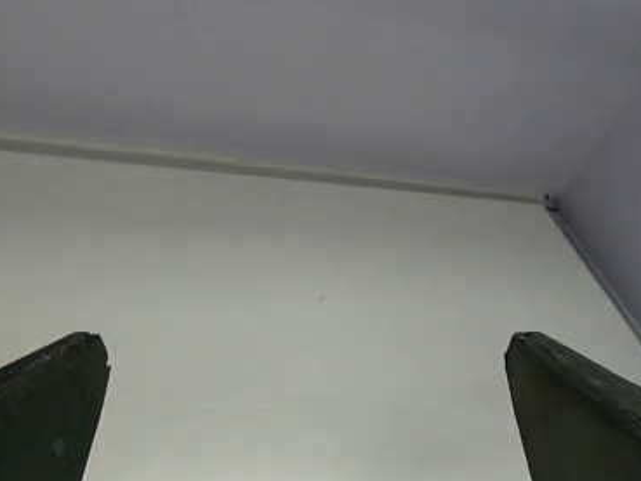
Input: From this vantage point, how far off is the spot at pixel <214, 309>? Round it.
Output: Around 64 centimeters.
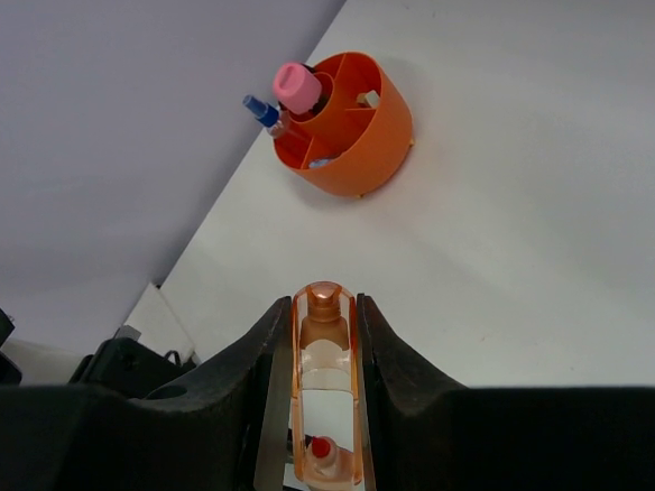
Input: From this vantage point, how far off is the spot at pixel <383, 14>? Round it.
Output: Around 62 centimeters.
